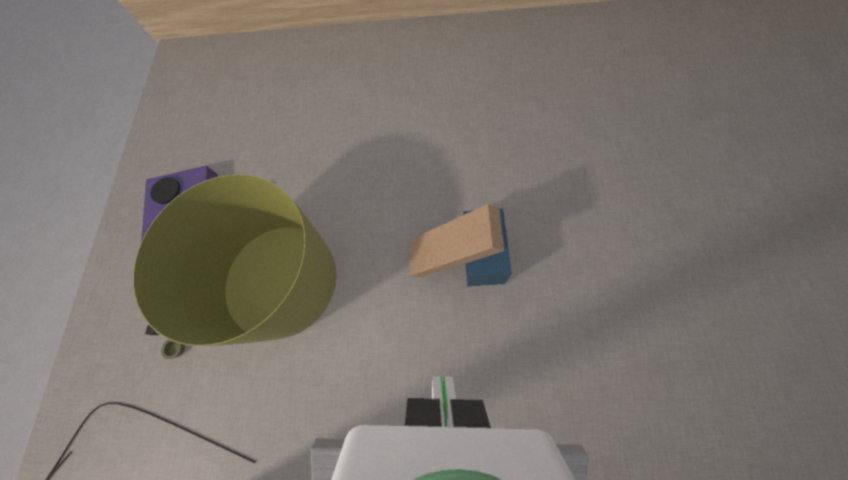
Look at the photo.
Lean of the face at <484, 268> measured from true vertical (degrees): 90°
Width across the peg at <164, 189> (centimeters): 5.4 cm
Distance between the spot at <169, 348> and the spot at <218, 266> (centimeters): 15.7 cm
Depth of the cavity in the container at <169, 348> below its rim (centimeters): 1.0 cm
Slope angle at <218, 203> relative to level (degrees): 85°
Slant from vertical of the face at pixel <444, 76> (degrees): 90°
